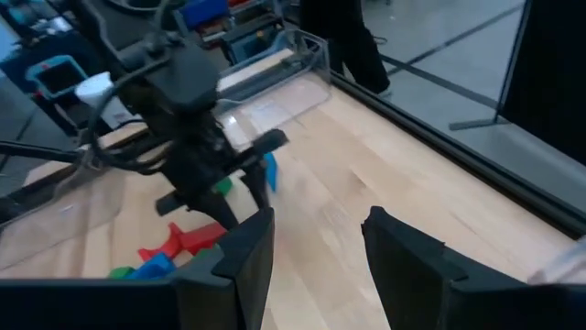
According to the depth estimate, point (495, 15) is 2.32 metres from the camera.
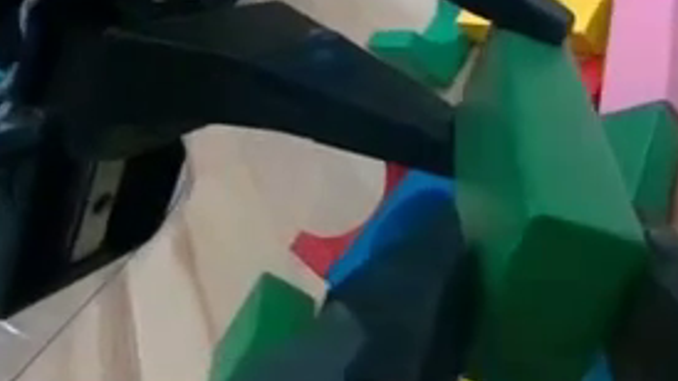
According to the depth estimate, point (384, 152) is 0.15 metres from the camera.
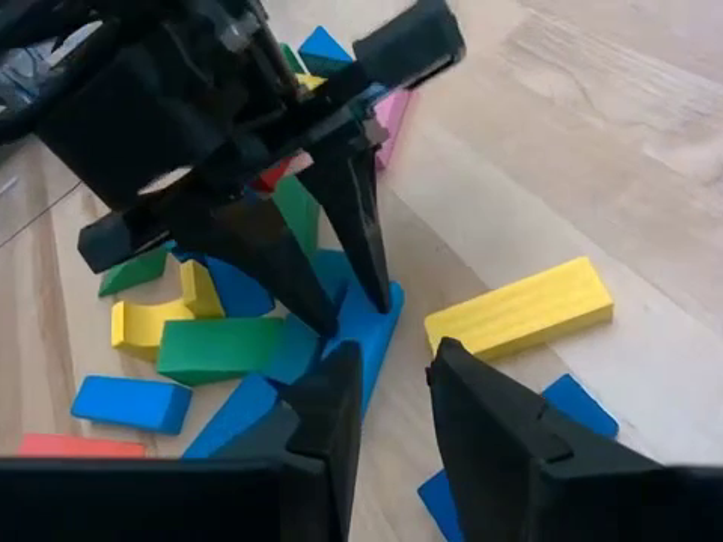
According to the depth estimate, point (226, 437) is 0.23 metres from the camera.
